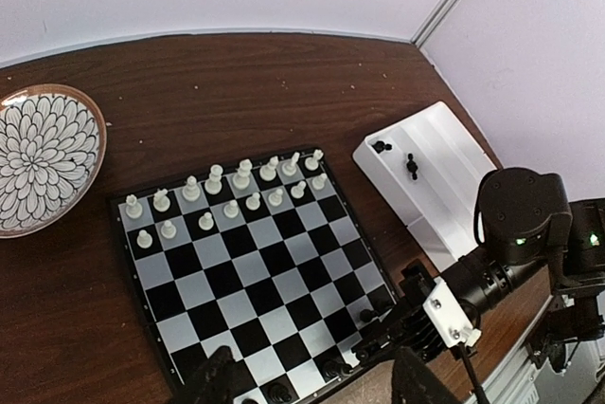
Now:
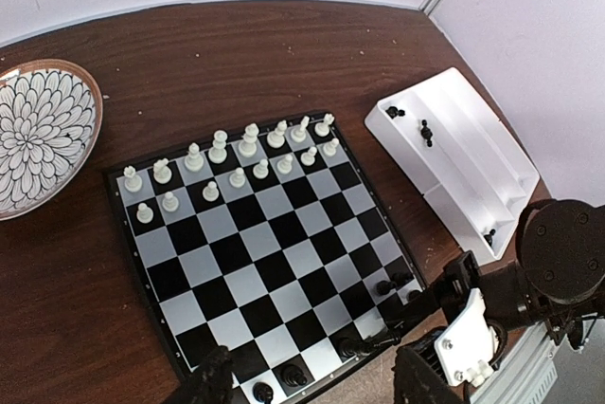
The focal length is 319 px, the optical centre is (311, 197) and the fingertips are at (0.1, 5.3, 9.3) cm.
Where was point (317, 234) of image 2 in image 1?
[304, 263]
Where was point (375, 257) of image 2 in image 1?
[358, 285]
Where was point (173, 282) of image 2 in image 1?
[170, 303]
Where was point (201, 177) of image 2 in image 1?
[197, 207]
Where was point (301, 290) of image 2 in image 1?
[288, 315]
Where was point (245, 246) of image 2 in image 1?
[237, 272]
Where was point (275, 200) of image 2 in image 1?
[265, 230]
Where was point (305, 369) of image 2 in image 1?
[290, 387]
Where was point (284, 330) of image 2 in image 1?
[271, 351]
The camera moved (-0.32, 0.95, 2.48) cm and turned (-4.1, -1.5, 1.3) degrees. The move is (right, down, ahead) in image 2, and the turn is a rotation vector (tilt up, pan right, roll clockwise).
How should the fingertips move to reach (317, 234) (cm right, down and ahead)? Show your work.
Match in image 1: (304, 263)
Lens distortion: small
With the camera's turn undone = (304, 263) rotated by (4.1, 1.5, -1.3) degrees = (314, 240)
Parallax in y = 240 − 234 = 6 px, too small to triangulate
Depth by eye ≈ 32.6 cm
Right of the camera = (x − centre x) × depth ÷ focal length = (317 − 311) × 32.6 ÷ 319 = 0.6 cm
Down from the camera = (y − centre y) × depth ÷ focal length = (234 − 197) × 32.6 ÷ 319 = 3.8 cm
From the fingertips = (right, down, depth) − fingertips = (0.6, 3.8, 32.6) − (0.1, 5.3, 9.3) = (0.5, -1.5, 23.3) cm
Would the fingertips close on that exact spot? no
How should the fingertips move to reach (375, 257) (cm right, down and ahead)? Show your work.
Match in image 1: (358, 285)
Lens distortion: small
With the camera's turn undone = (358, 285) rotated by (4.1, 1.5, -1.3) degrees = (367, 260)
Parallax in x = 367 − 375 = -8 px, too small to triangulate
Depth by eye ≈ 33.9 cm
Right of the camera ≈ 7.0 cm
Down from the camera ≈ 6.5 cm
From the fingertips = (right, down, depth) − fingertips = (7.0, 6.5, 33.9) − (0.1, 5.3, 9.3) = (6.9, 1.2, 24.6) cm
Would the fingertips close on that exact spot? no
